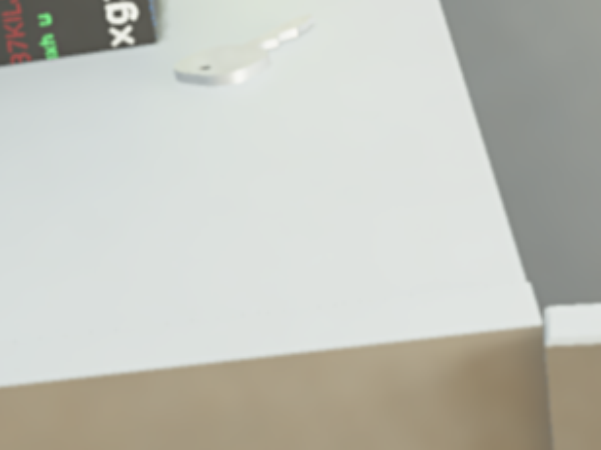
the spot at pixel (541, 445) depth (from camera) - 29.3 cm
the spot at pixel (418, 351) depth value - 28.5 cm
Distance (the spot at pixel (541, 445), the spot at pixel (574, 244)) - 42.8 cm
farther one between the spot at pixel (194, 187) and the spot at pixel (574, 244) - the spot at pixel (574, 244)
the spot at pixel (457, 223) camera range - 32.9 cm
